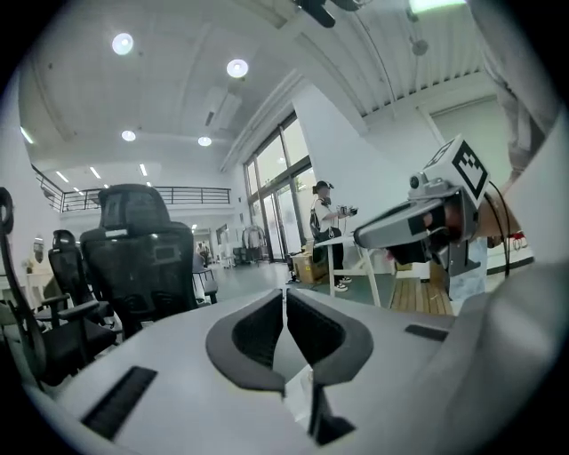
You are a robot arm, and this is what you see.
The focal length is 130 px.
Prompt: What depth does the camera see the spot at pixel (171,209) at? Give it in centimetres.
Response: 402 centimeters

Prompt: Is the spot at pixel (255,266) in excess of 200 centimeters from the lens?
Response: yes

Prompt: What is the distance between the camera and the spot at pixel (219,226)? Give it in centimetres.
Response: 523 centimeters

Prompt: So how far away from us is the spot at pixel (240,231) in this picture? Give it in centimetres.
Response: 506 centimeters

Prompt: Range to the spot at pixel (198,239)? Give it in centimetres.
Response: 493 centimeters

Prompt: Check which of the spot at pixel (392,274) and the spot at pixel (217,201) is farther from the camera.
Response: the spot at pixel (217,201)

